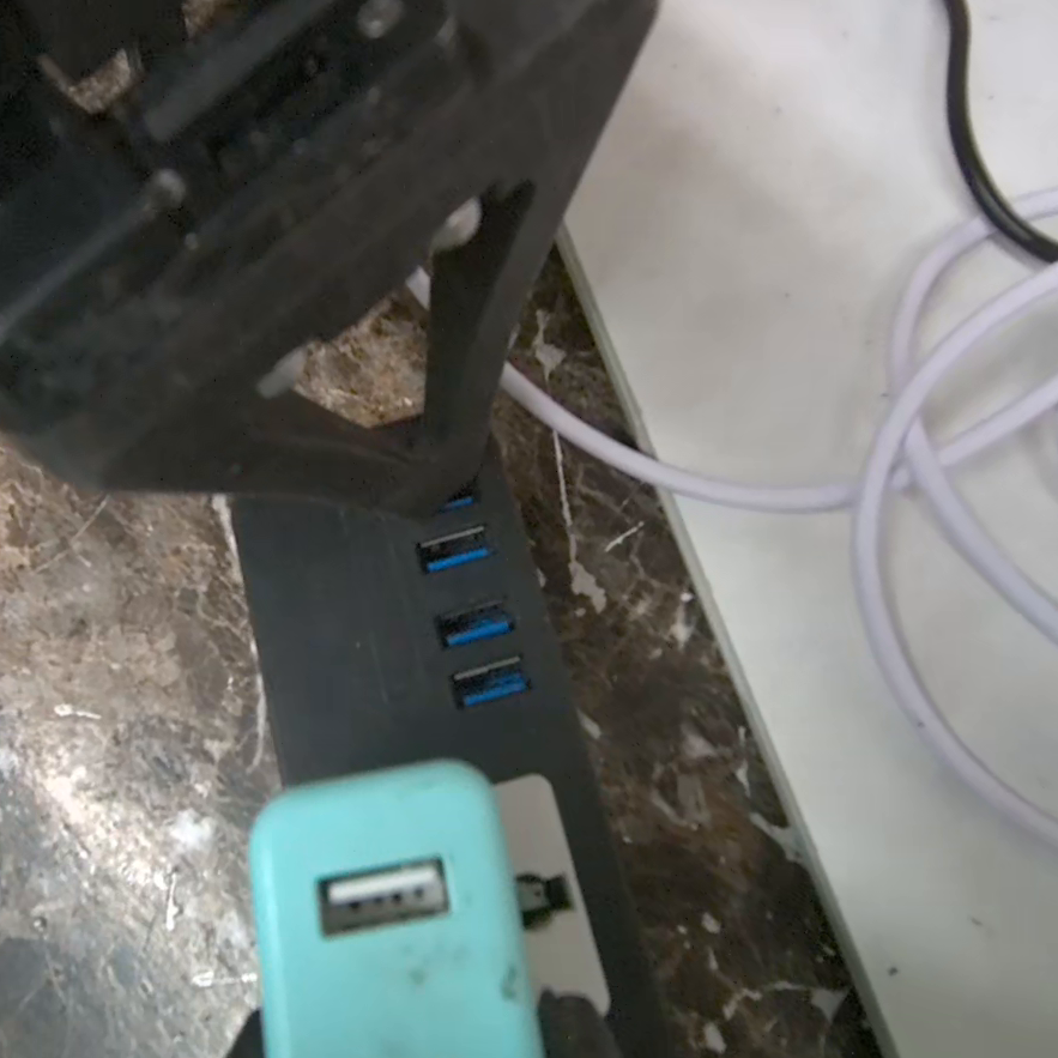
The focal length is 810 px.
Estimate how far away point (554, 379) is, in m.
0.17
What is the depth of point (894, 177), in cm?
16.1
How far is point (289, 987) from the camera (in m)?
0.07
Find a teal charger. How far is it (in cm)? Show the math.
Pixel: (405, 1051)
Endpoints: (263, 1040), (533, 996)
Size in the image = √((533 − 263)² + (1040 − 996)²) = 274 px
Real size ≈ 2.5 cm
Distance = focal length × real size ÷ size in the image = 810 × 2.5 ÷ 274 = 7.4 cm
